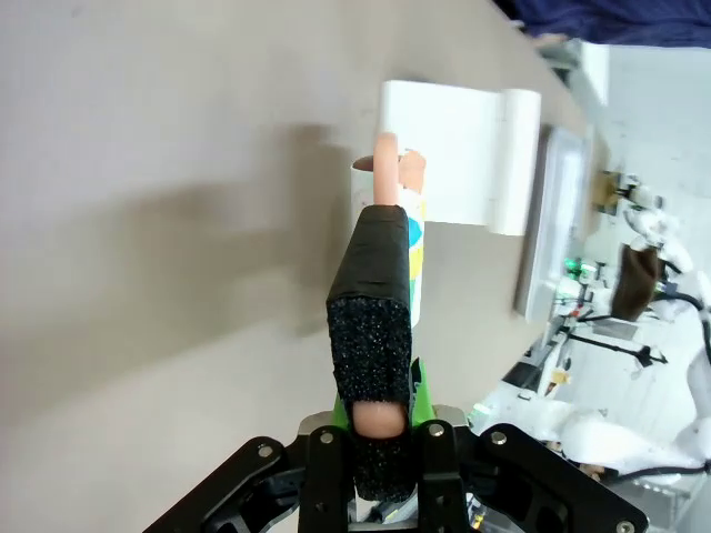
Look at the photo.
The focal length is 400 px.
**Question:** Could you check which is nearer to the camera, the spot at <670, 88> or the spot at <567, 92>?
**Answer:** The spot at <567, 92>

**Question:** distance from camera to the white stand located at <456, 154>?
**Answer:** 11.0 inches

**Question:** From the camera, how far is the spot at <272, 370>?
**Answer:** 10.1 inches

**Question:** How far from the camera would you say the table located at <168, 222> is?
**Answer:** 6.8 inches

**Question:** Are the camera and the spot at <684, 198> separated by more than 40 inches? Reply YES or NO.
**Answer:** YES

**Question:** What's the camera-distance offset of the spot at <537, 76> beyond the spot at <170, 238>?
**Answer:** 13.5 inches

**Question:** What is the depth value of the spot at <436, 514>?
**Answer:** 3.0 inches

